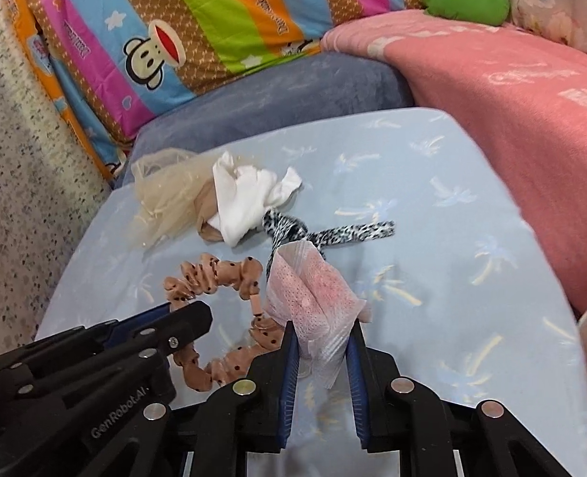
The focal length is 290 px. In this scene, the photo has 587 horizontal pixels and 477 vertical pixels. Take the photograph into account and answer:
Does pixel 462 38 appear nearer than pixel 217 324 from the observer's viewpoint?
No

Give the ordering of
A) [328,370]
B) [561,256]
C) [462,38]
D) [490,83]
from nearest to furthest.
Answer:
[328,370]
[561,256]
[490,83]
[462,38]

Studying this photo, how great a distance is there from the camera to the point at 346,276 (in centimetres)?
22.8

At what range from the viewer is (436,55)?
1.464 feet

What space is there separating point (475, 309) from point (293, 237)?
0.144 m

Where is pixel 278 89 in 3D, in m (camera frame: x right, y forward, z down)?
(-0.044, 0.673, -0.373)

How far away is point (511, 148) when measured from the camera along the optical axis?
338 mm

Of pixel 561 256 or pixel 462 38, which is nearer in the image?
pixel 561 256

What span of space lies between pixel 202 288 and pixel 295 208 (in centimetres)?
16.7

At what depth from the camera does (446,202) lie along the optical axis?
0.811 ft

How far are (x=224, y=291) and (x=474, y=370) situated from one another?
21.0cm

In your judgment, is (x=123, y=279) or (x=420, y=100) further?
(x=420, y=100)

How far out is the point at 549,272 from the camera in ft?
0.552

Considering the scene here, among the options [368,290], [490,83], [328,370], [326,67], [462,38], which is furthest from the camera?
[326,67]

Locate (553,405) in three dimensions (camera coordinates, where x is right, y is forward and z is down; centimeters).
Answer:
(15.9, 10.6, 10.2)

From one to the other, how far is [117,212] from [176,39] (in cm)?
58.9

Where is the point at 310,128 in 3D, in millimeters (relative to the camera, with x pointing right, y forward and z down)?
(23, 423, -166)

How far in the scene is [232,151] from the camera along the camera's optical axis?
447mm

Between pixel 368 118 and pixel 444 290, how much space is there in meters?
0.297

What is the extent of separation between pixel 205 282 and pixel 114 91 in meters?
0.890

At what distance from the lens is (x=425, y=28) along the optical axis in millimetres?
630

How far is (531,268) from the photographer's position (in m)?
0.175

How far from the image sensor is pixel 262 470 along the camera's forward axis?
0.145 m
